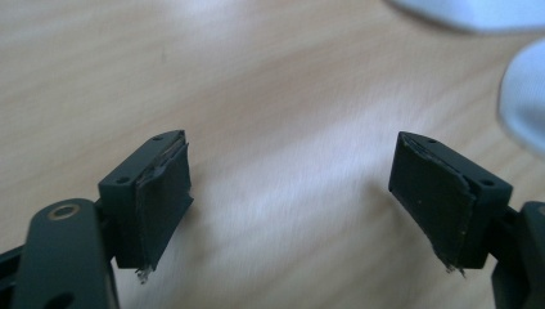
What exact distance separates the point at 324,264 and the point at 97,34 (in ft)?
0.498

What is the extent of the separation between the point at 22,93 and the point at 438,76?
7.57 inches

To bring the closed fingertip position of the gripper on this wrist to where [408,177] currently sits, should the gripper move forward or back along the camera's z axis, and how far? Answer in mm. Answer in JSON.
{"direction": "back", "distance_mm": 20}

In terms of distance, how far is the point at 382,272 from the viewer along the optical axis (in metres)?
0.098

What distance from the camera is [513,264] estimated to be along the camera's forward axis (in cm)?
6.2

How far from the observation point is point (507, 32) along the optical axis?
0.472 ft

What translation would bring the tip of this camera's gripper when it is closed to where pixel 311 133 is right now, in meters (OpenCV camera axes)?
(0.012, -0.004, 0.012)

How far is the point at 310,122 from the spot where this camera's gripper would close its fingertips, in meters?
0.020

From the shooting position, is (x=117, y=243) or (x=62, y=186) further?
(x=62, y=186)

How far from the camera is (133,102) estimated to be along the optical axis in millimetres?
124

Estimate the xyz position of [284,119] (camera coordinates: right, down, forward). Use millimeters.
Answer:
(5, -16, 122)

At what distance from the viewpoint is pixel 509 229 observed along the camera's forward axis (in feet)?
0.208

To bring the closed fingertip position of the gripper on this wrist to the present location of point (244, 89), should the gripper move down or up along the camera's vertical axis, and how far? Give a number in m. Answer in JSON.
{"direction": "up", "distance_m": 0.025}

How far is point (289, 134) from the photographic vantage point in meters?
0.119

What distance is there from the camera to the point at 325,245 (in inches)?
3.99

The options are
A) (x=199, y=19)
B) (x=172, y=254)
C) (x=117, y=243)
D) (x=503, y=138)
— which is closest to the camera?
(x=117, y=243)

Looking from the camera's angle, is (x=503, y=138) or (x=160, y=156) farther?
(x=503, y=138)

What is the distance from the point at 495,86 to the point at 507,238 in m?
0.098

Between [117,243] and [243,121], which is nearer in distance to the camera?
[117,243]

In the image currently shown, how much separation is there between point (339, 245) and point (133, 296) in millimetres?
74

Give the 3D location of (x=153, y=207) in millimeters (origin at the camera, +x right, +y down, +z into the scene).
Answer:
(-31, 14, 72)

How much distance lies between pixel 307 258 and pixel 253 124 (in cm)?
5.8

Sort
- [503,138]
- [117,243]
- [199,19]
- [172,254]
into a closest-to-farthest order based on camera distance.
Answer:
[117,243] → [172,254] → [503,138] → [199,19]

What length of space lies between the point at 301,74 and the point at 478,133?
0.082 m

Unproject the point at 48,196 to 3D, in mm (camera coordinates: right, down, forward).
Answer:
(-86, 16, 106)

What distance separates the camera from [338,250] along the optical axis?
101mm

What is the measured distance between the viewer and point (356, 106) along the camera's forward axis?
0.125 meters
